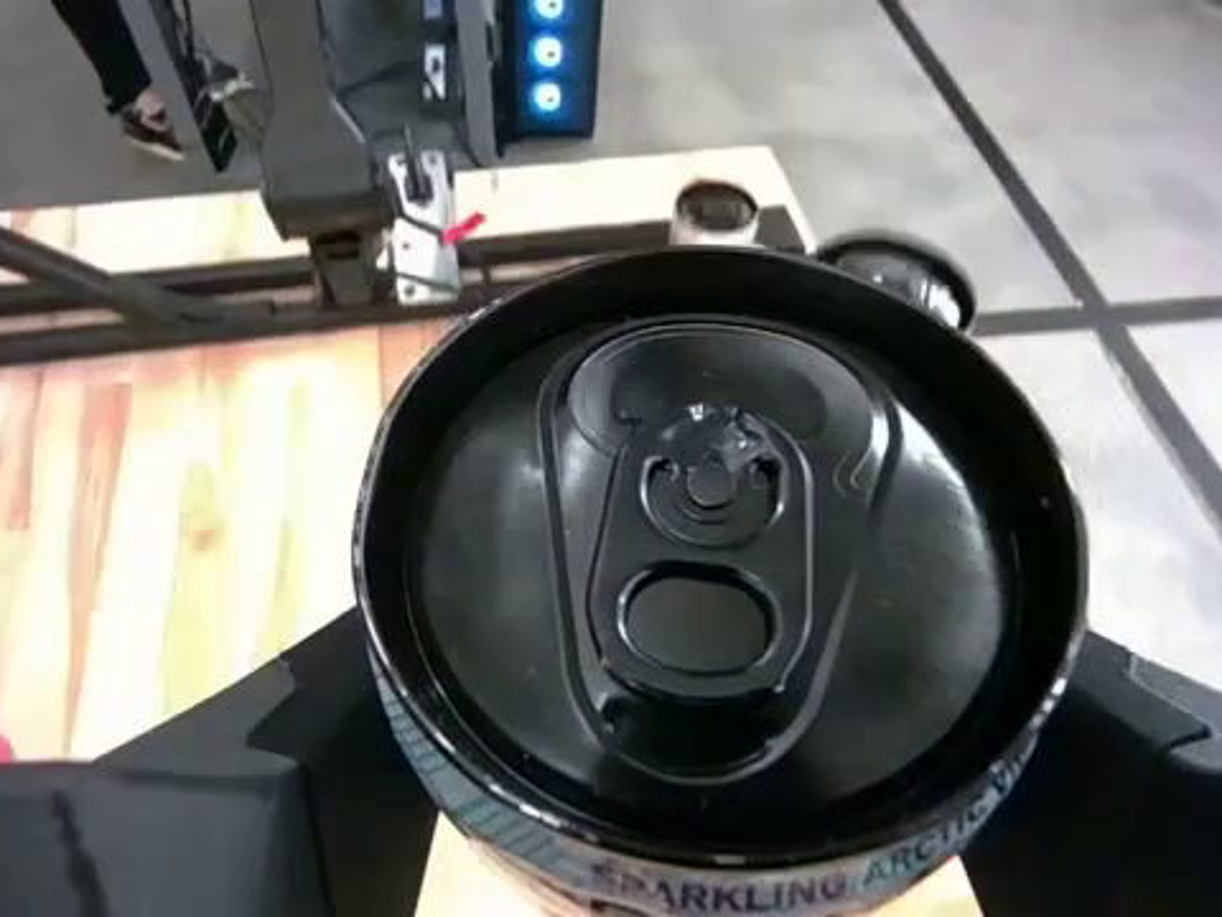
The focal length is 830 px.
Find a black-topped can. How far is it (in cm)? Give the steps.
Location: (719, 546)
Edge pixels: (357, 580), (1083, 580)
Span in the image = 1083 - 357 = 726 px
Real span: about 6.7 cm
Distance = focal length * real span / span in the image = 830 * 6.7 / 726 = 7.7 cm
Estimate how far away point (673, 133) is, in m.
2.24
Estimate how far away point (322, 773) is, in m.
0.06
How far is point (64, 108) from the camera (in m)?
2.17
